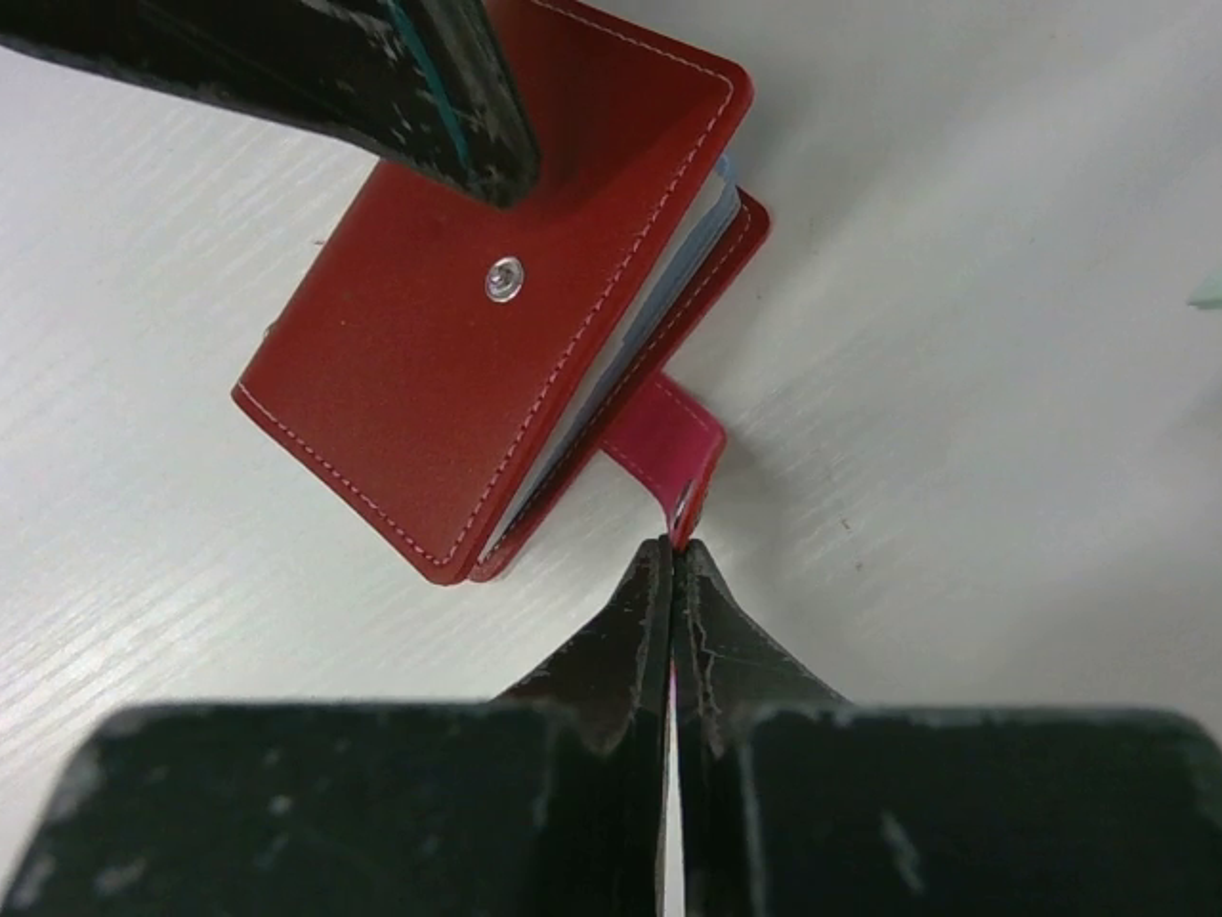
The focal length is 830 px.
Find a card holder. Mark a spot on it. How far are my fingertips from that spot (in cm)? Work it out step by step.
Where the fingertips would meet: at (672, 554), depth ≈ 15.0 cm
Card holder: at (413, 377), depth ≈ 15.4 cm
Ahead = object depth - fingertip depth = 15.4 - 15.0 = 0.4 cm
Right of the fingertips ≈ -4.8 cm
Down from the fingertips ≈ -3.2 cm
Straight-line distance = sqrt(ahead^2 + right^2 + down^2) = sqrt(0.4^2 + (-4.8)^2 + (-3.2)^2) = 5.8 cm
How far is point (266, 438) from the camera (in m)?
0.198
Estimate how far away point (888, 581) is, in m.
0.173
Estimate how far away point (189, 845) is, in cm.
3.0
